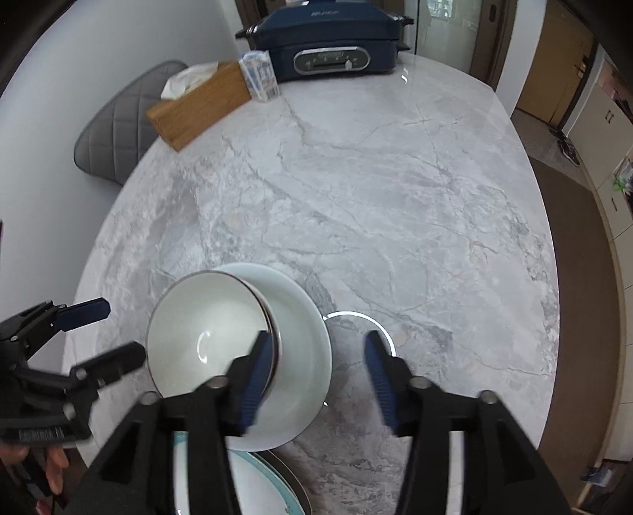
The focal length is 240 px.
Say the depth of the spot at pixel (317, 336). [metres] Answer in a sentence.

The spot at pixel (317, 336) has a depth from the camera of 0.187 m.

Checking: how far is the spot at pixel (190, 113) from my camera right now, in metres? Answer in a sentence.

The distance between the lens and the spot at pixel (190, 113) is 0.334 m.

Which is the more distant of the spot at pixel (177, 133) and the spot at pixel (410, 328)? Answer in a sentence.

In this photo, of the spot at pixel (177, 133) and the spot at pixel (410, 328), the more distant one is the spot at pixel (177, 133).

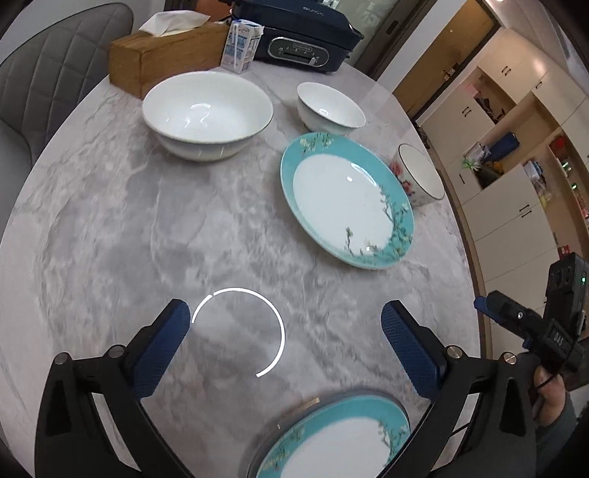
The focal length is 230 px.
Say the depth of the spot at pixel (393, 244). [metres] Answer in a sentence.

The spot at pixel (393, 244) has a depth from the camera of 0.292 m.

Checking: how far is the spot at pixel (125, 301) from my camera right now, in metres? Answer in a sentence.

The distance between the lens and the spot at pixel (125, 301) is 0.164 m.

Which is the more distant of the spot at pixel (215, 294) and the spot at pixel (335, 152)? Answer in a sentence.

In this photo, of the spot at pixel (215, 294) and the spot at pixel (335, 152), the more distant one is the spot at pixel (335, 152).

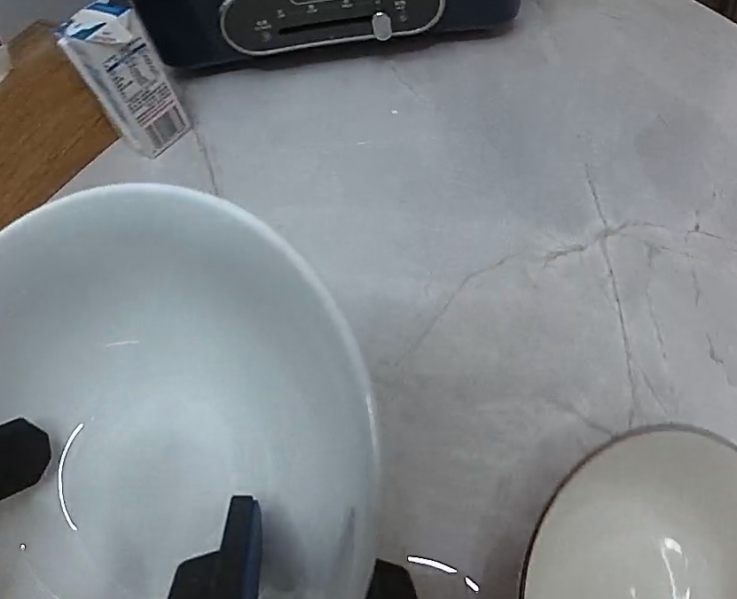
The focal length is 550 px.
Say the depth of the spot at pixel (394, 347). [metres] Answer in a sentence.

The spot at pixel (394, 347) has a depth from the camera of 0.266 m.

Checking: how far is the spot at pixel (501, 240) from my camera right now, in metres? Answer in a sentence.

The distance between the lens and the spot at pixel (501, 240) is 0.294 m.

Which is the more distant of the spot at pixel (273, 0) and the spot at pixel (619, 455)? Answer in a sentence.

In this photo, of the spot at pixel (273, 0) and the spot at pixel (619, 455), the more distant one is the spot at pixel (273, 0).

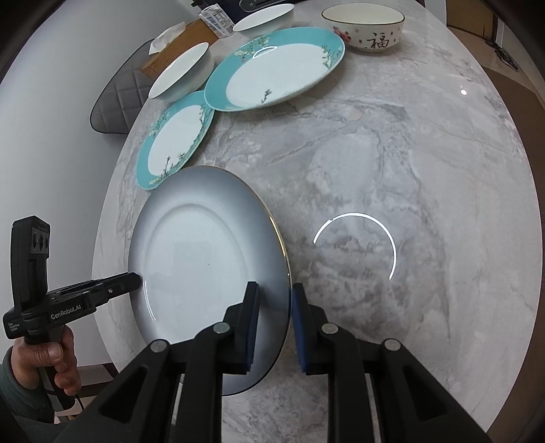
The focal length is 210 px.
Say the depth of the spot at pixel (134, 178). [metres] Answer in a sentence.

The spot at pixel (134, 178) has a depth from the camera of 0.339 m.

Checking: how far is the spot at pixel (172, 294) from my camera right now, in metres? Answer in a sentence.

The distance between the lens and the spot at pixel (172, 294) is 0.172 m.

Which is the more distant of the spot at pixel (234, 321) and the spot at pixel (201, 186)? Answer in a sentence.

In this photo, of the spot at pixel (234, 321) and the spot at pixel (201, 186), the more distant one is the spot at pixel (201, 186).

